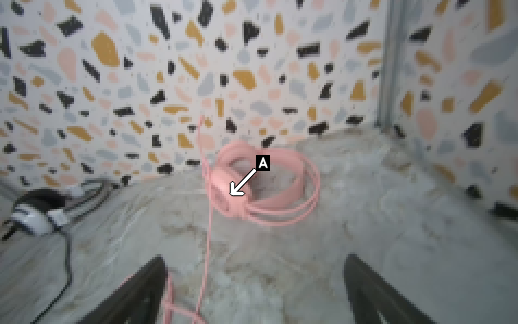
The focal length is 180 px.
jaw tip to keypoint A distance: 22.7 centimeters.
